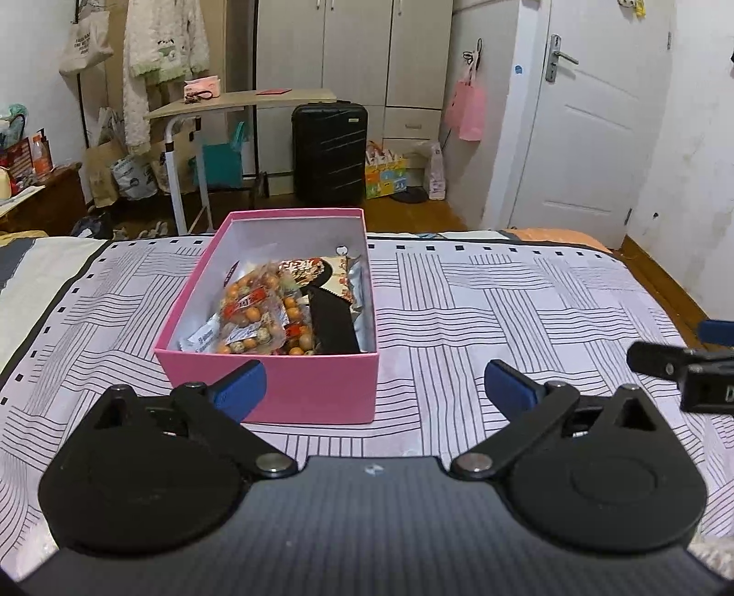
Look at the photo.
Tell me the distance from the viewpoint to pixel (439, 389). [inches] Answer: About 14.6 in.
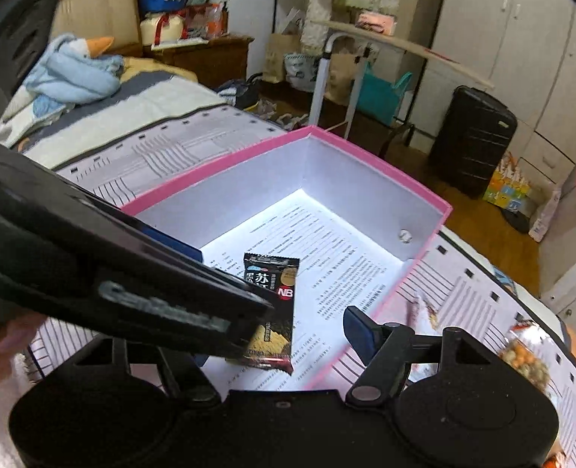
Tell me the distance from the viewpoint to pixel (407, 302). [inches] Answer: About 12.1 in.
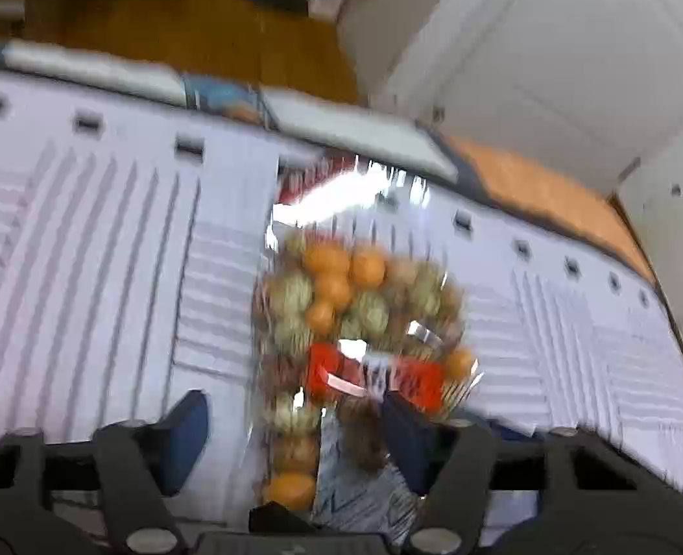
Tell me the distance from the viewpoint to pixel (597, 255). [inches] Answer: About 14.6 in.
